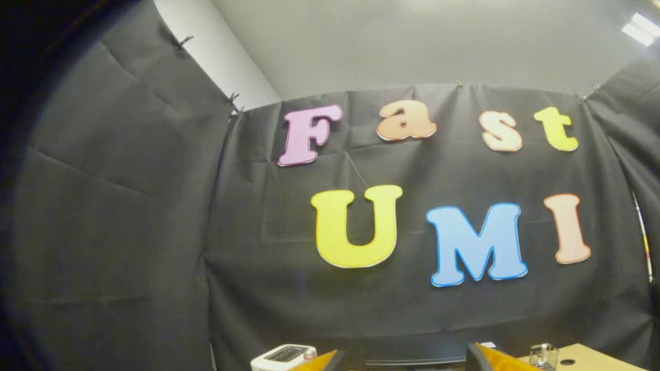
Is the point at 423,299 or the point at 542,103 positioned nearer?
the point at 423,299

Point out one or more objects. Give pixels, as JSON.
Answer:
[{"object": "small glass jar", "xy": [544, 357]}]

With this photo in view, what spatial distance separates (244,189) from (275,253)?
367 mm

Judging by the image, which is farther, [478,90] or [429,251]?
[478,90]

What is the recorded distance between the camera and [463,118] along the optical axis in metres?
1.057

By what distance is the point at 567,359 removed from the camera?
0.359 m

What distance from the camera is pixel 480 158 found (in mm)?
946

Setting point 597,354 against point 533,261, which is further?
point 533,261

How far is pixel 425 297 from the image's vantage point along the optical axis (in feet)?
2.553

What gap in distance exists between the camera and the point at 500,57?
5.844ft

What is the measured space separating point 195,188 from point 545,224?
146.2 cm

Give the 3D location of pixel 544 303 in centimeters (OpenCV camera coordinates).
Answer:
(76.1, 46.2, 61.3)

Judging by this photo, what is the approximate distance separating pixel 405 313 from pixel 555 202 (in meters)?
0.798

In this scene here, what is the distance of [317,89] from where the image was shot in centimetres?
277.8

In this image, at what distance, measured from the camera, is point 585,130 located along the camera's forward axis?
2.773 ft

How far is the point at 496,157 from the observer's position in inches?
36.61

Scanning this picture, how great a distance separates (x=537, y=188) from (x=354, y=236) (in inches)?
31.02

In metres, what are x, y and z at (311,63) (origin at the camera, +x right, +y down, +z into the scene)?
(-0.275, -1.433, 2.440)
